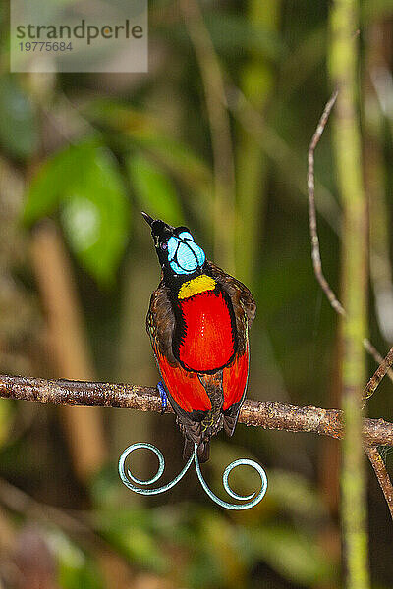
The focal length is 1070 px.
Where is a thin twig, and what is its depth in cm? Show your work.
Position in the image: (313, 210)
Edge pixels: (333, 94), (339, 314)
Size in pixels = √((339 - 333)² + (314 - 94)²) = 220 px
Real size ≈ 11.5 cm
Distance = focal length × real size / size in pixels = 1070 × 11.5 / 220 = 55.9 cm
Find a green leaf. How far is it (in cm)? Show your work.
Position in the image: (84, 205)
Edge pixels: (62, 151), (113, 279)
Size in pixels = √((113 - 62)² + (279 - 151)²) = 138 px
Real size ≈ 11.7 cm
Distance = focal length × real size / size in pixels = 1070 × 11.7 / 138 = 90.7 cm
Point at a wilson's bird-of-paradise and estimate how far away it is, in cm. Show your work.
Position in the image: (197, 337)
Edge pixels: (182, 227), (207, 458)
Size in pixels = √((207 - 182)² + (458 - 227)²) = 232 px
Real size ≈ 11.8 cm
Distance = focal length × real size / size in pixels = 1070 × 11.8 / 232 = 54.4 cm
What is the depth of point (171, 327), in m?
0.540
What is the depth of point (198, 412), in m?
0.556
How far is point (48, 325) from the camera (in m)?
1.275
